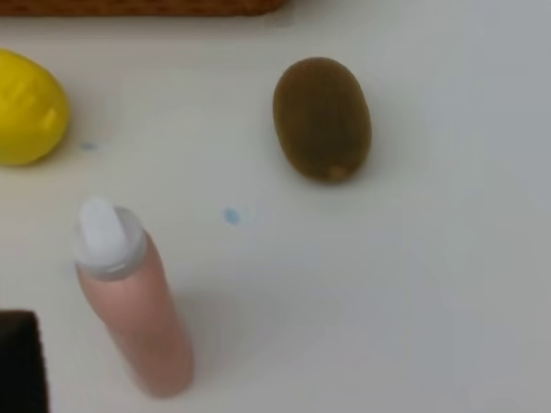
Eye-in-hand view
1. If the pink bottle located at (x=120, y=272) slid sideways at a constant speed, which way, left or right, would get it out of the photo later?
right
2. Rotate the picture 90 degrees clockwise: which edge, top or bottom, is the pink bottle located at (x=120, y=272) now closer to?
top
